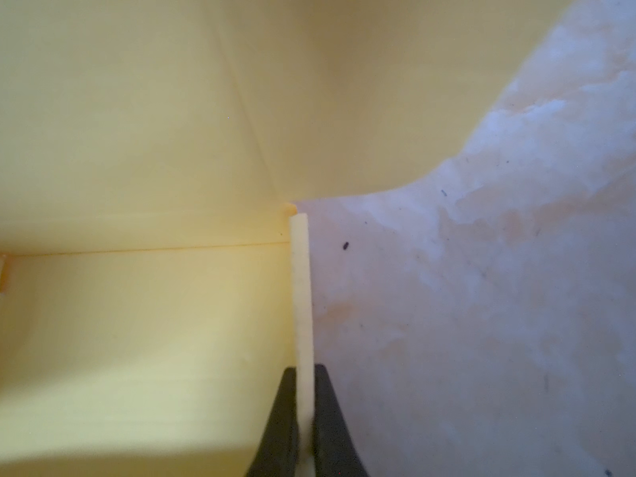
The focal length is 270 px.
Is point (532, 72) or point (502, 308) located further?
point (532, 72)

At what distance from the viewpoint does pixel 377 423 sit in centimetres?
10.6

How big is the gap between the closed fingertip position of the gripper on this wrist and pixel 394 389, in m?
0.039

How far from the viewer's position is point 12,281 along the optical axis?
0.395 ft

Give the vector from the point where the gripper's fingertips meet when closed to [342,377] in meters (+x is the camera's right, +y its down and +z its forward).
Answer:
(0.017, 0.004, 0.016)

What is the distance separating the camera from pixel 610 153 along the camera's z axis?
118mm

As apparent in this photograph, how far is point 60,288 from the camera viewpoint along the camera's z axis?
0.119 meters

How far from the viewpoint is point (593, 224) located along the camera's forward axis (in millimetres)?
112

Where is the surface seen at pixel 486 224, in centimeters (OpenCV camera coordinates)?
(7.0, -0.6, 11.8)

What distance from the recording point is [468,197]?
0.121 m

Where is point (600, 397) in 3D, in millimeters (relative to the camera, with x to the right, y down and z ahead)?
(96, 51, 99)

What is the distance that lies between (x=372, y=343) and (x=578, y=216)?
95 millimetres

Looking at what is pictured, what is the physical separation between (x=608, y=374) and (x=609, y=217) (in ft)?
0.180

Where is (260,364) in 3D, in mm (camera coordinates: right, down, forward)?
(-24, 49, 112)

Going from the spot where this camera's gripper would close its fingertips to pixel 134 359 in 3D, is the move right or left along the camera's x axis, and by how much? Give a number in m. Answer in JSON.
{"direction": "left", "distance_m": 0.073}

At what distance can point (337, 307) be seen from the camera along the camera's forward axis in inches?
4.63

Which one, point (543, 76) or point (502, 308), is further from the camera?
point (543, 76)

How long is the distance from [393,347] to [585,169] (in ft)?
0.345

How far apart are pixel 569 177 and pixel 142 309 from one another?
192 millimetres

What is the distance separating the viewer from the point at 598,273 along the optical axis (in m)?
0.108

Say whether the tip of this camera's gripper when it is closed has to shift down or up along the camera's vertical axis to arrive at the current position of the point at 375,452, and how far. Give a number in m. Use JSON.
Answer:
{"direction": "down", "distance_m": 0.026}

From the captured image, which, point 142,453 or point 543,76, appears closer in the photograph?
point 142,453

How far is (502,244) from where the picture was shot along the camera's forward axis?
115mm

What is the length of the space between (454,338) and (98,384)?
0.491 feet

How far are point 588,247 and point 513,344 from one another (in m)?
0.047
